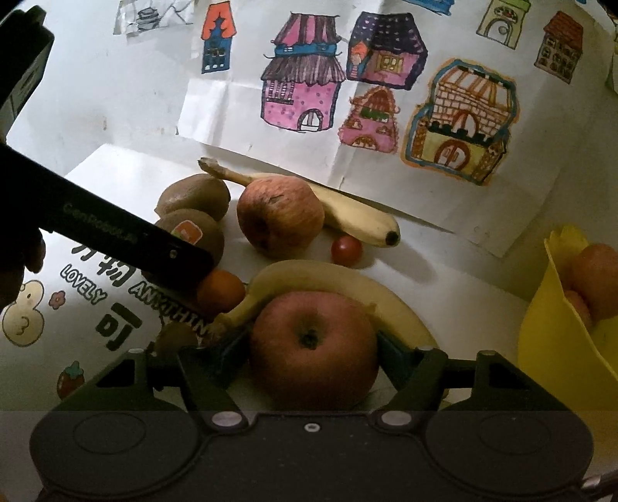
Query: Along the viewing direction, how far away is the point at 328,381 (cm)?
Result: Roughly 11.1 centimeters.
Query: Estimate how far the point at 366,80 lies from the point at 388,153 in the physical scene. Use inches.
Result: Straight line: 2.5 inches.
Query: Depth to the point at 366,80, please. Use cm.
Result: The camera is 18.8 centimeters from the point at 366,80.
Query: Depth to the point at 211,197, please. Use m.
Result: Somewhere near 0.221 meters.
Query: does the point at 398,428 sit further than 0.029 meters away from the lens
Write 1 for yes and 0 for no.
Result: 1
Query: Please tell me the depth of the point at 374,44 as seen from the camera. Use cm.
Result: Approximately 16.6 centimeters.
